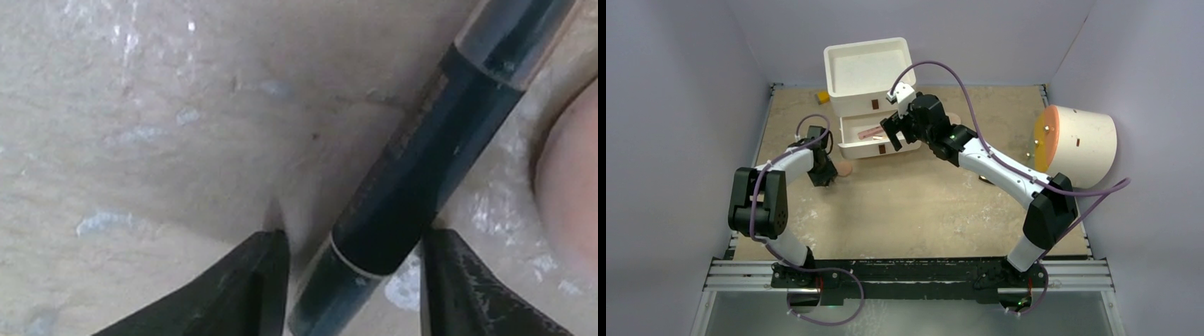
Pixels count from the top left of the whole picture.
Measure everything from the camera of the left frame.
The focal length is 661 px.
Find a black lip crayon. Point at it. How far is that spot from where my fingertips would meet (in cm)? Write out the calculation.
Where the fingertips would meet: at (358, 244), depth ≈ 14.8 cm
Black lip crayon: at (471, 86), depth ≈ 12.5 cm
Ahead = object depth - fingertip depth = 12.5 - 14.8 = -2.3 cm
Right of the fingertips ≈ 2.3 cm
Down from the fingertips ≈ -3.4 cm
Distance = sqrt(ahead^2 + right^2 + down^2) = sqrt((-2.3)^2 + 2.3^2 + (-3.4)^2) = 4.7 cm
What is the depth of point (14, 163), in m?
0.14
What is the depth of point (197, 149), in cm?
13.9
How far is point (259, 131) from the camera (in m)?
0.14
